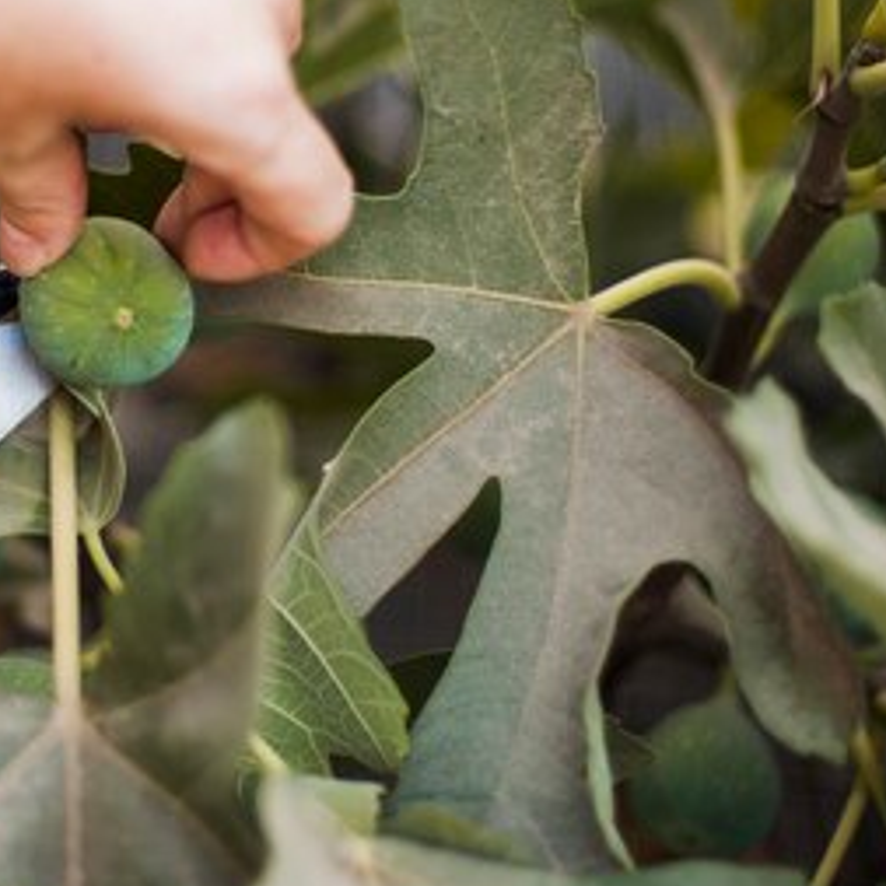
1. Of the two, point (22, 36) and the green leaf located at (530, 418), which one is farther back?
The green leaf located at (530, 418) is deeper.
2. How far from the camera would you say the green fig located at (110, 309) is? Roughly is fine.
The depth is 74 cm.
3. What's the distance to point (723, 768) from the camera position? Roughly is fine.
89 cm.
